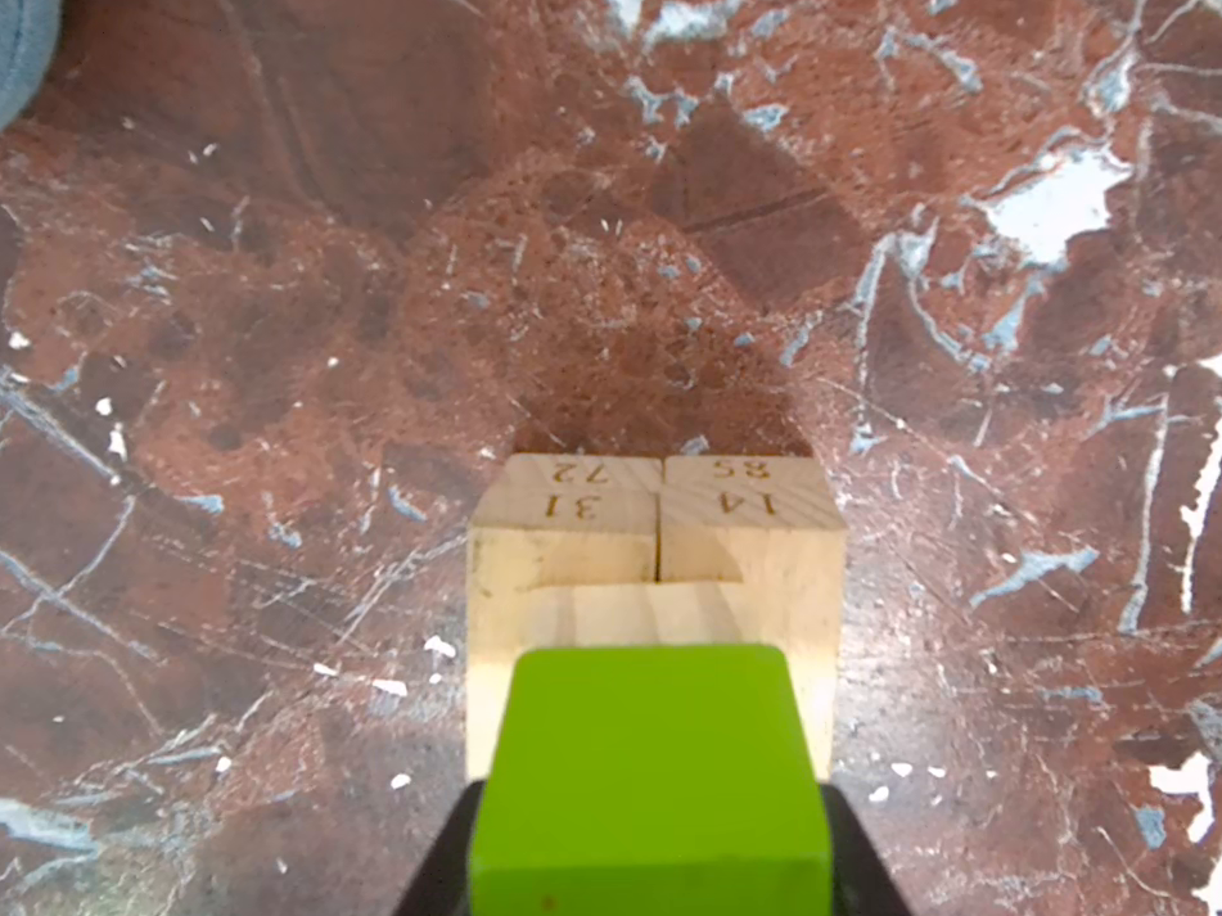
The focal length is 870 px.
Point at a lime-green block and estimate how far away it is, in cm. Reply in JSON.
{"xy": [652, 826], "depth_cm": 7.3}
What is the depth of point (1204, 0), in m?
0.128
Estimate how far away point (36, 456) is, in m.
0.140
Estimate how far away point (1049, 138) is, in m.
0.132
